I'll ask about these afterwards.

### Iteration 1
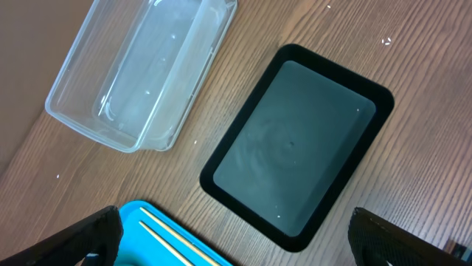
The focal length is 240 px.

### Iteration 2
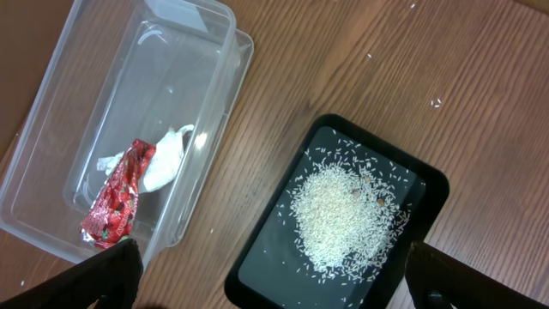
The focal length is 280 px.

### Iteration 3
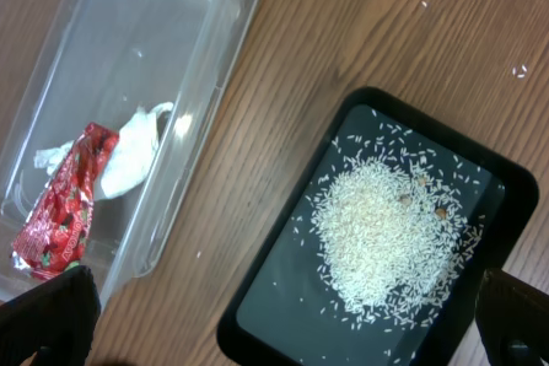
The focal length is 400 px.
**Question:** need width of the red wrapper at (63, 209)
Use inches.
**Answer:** 1.8 inches

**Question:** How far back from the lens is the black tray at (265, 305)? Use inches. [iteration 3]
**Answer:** 15.1 inches

